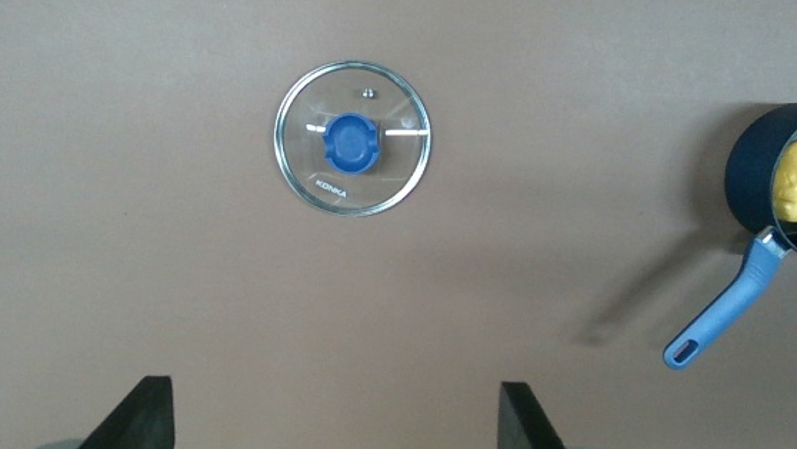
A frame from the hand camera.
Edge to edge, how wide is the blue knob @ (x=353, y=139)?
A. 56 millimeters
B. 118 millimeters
A
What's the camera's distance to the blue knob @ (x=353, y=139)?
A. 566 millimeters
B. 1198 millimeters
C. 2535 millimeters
A
